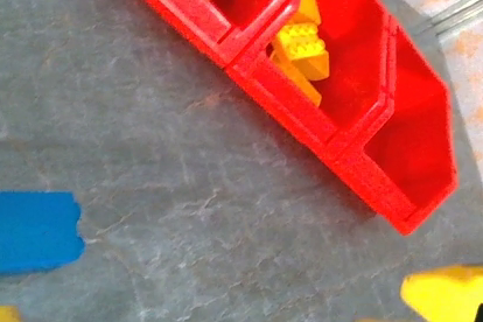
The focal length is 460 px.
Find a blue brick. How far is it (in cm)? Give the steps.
Location: (18, 231)
Edge pixels: (18, 191), (25, 271)
Span in pixels = sqrt((25 - 18)^2 + (271 - 191)^2) = 80 px
Physical span ≈ 3.4 cm
Depth = focal length * physical span / span in pixels = 460 * 3.4 / 80 = 19.6 cm
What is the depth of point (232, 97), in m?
0.37
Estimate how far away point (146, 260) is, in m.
0.27
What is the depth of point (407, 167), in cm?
47.1
